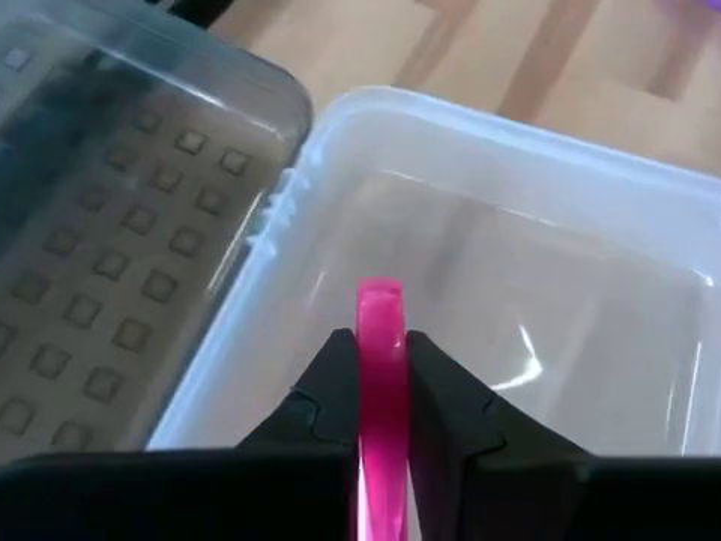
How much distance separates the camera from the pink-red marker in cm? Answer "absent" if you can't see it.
9.2 cm

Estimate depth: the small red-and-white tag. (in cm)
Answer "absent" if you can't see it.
absent

